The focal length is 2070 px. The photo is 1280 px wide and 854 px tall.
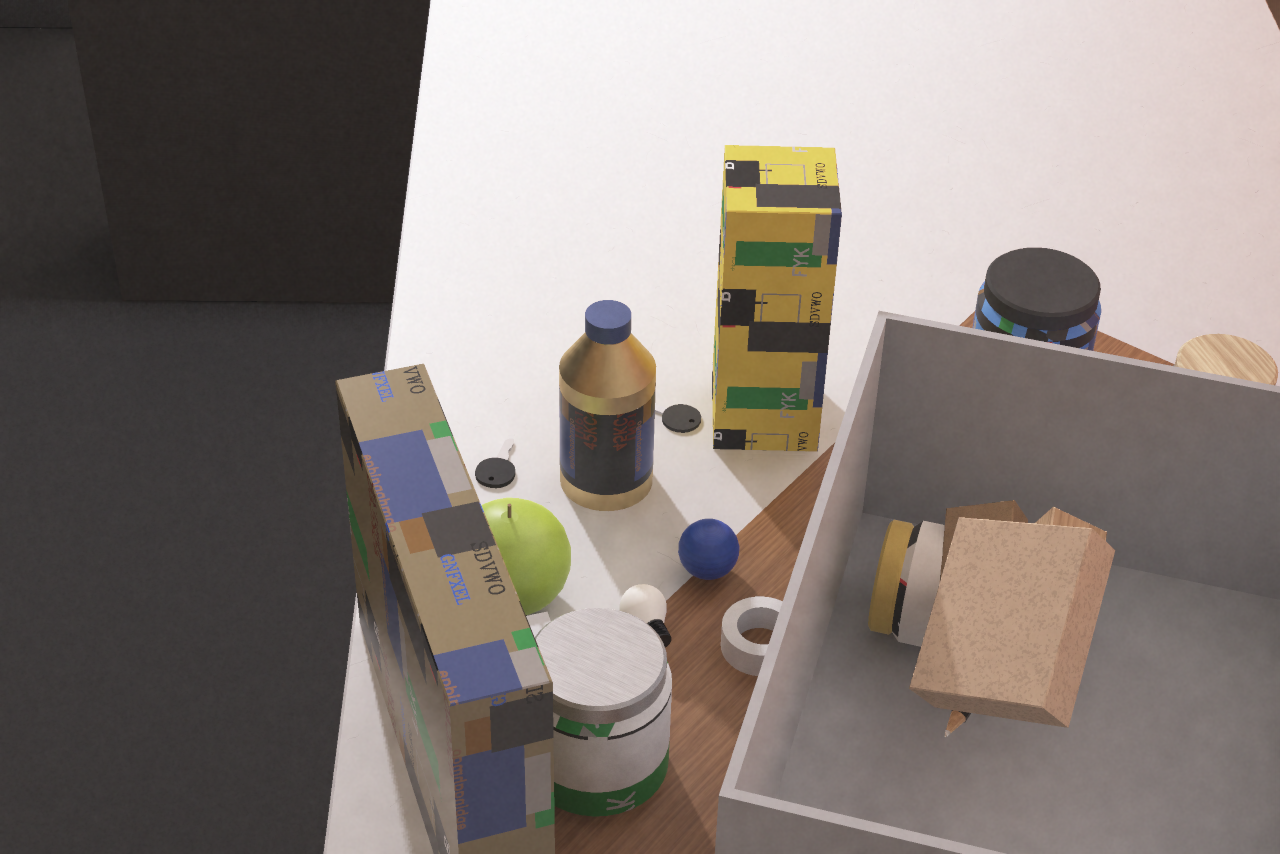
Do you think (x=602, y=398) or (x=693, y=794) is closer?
(x=693, y=794)

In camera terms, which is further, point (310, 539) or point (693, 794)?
point (310, 539)

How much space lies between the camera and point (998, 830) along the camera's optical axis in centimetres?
120.2

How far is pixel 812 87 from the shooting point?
181.1 centimetres

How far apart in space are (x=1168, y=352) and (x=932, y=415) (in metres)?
0.300

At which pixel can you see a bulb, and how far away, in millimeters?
(647, 608), 1298 millimeters

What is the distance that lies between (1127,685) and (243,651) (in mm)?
1174

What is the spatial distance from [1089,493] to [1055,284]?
0.151 metres

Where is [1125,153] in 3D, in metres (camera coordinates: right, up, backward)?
(0.408, 0.230, -1.742)

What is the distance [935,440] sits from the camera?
1.343 metres

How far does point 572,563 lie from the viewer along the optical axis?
1.364m

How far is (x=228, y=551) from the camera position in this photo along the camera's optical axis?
232.1cm

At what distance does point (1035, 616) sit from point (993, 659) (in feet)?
0.108

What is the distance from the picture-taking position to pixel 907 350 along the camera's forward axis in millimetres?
1302

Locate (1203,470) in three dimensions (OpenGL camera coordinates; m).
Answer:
(0.352, -0.027, -1.297)

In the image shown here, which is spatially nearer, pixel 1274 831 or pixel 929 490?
pixel 1274 831

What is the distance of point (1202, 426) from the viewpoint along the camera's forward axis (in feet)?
4.185

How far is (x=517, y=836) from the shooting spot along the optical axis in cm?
108.7
